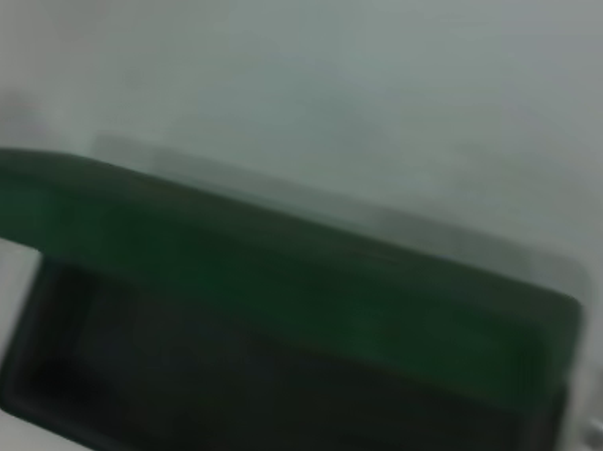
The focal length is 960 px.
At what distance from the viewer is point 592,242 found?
25.8 cm

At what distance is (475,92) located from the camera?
275mm

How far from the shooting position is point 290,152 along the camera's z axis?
0.288 metres

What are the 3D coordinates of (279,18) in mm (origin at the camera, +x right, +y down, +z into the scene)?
(-7, -64, 298)

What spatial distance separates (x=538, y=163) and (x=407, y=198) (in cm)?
3.8

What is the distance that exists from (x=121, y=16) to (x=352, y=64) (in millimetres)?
82

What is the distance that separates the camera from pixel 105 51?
0.315 metres

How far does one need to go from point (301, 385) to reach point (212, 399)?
2.8 centimetres

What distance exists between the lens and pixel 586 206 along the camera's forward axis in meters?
0.261

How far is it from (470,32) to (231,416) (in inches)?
5.18

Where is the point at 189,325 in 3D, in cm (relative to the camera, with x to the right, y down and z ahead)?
(-3.4, 3.0, 29.0)

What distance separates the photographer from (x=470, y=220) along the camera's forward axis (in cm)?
26.9

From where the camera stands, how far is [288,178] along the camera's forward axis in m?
0.287

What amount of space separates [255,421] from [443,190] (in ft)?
0.281

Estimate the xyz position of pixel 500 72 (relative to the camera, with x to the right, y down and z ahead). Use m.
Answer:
(0.057, -0.044, 0.274)

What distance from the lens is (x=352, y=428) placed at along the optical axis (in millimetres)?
267

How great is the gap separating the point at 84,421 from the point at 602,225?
0.162m

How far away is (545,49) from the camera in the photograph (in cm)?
27.1
